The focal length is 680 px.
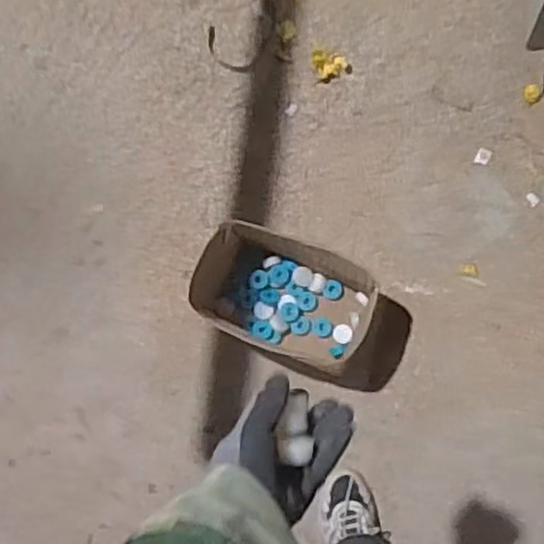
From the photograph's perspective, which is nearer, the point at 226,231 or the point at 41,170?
the point at 226,231

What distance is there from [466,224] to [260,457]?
863 mm

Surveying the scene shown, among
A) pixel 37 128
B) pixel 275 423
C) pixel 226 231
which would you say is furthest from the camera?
pixel 37 128

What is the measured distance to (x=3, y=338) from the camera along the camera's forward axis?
1313 mm

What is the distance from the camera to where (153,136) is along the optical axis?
4.373ft

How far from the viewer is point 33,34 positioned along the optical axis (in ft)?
4.649

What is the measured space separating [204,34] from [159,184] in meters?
0.293

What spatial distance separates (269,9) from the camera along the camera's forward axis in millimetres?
1334

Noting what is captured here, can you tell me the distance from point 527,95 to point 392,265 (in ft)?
1.262

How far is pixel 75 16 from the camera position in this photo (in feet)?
4.625

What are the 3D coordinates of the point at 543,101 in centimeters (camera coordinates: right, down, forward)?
(48.6, -30.0, 124.5)

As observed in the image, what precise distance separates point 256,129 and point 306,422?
0.873 metres

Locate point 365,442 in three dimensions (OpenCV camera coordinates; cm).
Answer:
(16.6, 30.2, 117.0)

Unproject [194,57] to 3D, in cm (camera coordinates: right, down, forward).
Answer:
(-13.9, -39.0, 134.3)

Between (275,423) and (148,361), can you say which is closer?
(275,423)

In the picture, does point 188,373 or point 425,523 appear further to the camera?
point 188,373

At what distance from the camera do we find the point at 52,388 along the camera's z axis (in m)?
1.286

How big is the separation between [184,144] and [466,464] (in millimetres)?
778

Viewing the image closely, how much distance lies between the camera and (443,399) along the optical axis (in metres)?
1.172

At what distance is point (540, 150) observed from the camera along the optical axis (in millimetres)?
1224

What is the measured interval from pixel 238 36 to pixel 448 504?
0.931 metres

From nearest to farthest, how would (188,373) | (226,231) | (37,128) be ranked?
(226,231)
(188,373)
(37,128)

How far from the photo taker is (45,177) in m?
1.366
